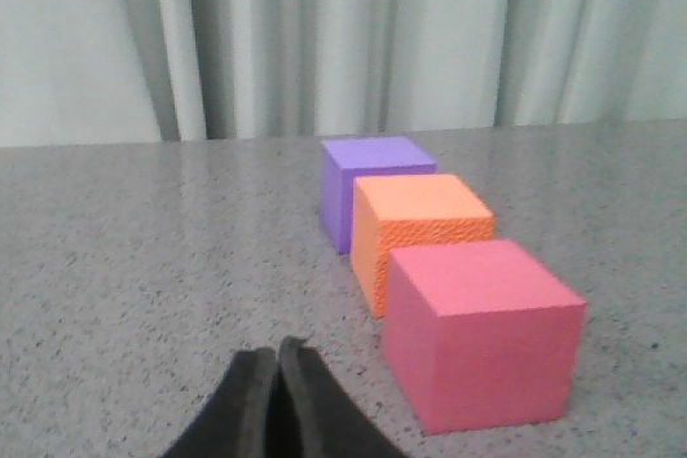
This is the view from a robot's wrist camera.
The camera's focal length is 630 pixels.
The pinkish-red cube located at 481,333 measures 88 mm across.
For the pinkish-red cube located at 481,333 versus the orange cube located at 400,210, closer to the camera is the pinkish-red cube.
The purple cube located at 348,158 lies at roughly 406 mm from the camera.
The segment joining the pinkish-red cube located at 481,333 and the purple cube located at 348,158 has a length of 187 mm.
